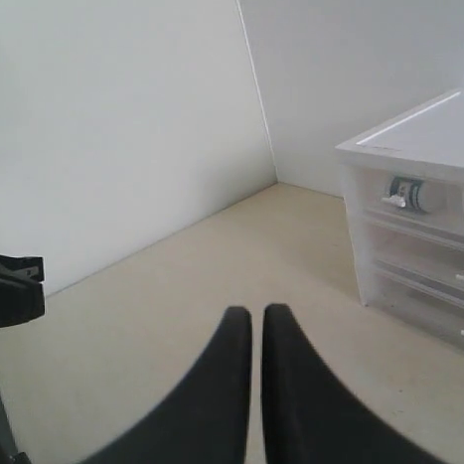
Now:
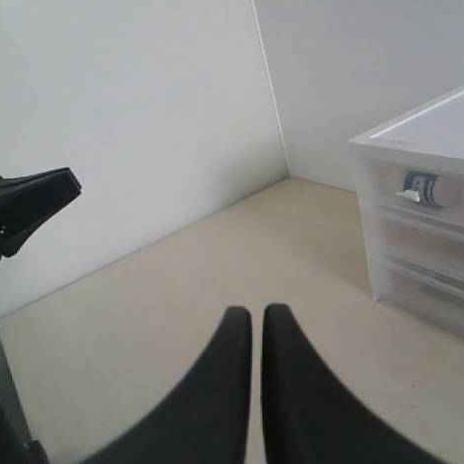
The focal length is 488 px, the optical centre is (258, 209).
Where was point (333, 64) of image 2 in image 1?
[320, 70]
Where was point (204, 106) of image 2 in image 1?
[192, 113]
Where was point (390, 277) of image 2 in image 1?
[378, 282]
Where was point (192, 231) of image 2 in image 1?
[180, 237]
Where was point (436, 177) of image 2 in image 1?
[421, 182]
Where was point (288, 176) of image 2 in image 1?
[276, 182]
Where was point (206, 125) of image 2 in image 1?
[194, 132]
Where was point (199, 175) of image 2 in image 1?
[187, 181]
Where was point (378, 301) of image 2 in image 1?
[366, 306]
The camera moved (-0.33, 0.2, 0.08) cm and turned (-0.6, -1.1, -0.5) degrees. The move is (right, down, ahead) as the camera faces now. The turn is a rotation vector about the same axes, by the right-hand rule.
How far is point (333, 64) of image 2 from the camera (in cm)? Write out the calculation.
Same point in image 1: (320, 70)
Lens distortion: small
Corrected for the turn = (320, 70) rotated by (0.6, 1.1, 0.5) degrees = (331, 65)
Parallax in x = 331 - 333 = -2 px, too small to triangulate
Depth by eye ≈ 94.2 cm
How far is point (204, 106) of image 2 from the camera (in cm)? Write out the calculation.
Same point in image 1: (192, 113)
Lens distortion: small
Corrected for the turn = (192, 113) rotated by (0.6, 1.1, 0.5) degrees = (202, 107)
Parallax in x = 202 - 204 = -2 px, too small to triangulate
Depth by eye ≈ 106.4 cm
